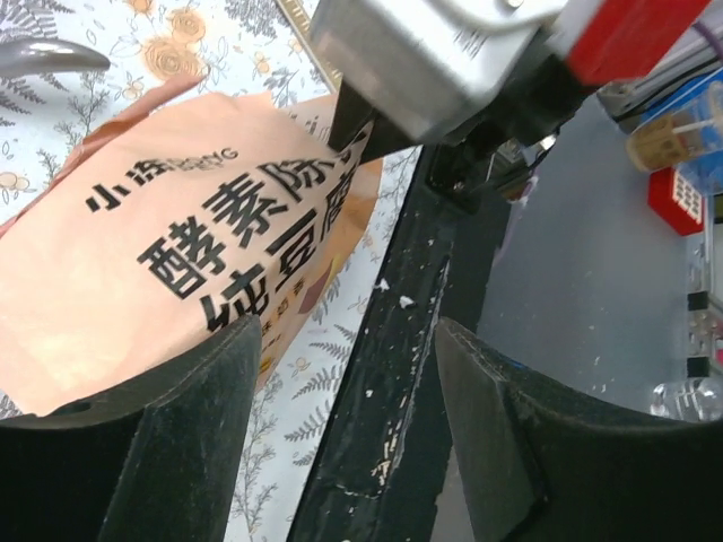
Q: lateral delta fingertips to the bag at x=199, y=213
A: 5.1 cm to the left.
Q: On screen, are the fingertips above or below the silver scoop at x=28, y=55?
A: Below.
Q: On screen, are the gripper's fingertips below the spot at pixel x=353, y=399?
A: No.
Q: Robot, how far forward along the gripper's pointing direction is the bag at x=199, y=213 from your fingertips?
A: 3.1 cm.
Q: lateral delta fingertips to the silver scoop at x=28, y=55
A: 19.5 cm to the left.
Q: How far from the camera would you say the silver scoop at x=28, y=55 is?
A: 26.4 cm.
